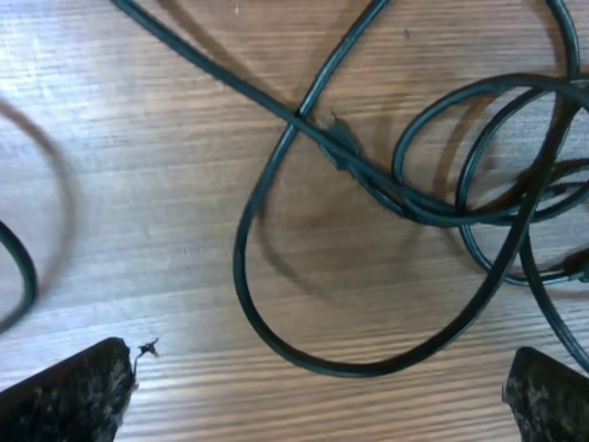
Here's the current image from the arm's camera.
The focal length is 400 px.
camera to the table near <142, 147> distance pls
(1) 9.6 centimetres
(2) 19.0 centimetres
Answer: 2
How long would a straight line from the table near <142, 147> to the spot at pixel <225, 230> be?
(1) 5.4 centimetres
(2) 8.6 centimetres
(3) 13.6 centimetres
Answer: 1
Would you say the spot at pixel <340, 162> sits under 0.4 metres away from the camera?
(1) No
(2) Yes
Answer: 2
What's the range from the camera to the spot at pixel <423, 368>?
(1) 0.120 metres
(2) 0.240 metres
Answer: 2
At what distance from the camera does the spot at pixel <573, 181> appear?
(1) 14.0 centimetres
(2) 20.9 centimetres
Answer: 2
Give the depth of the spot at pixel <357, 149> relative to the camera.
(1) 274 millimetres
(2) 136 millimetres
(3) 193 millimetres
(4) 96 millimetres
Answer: 3
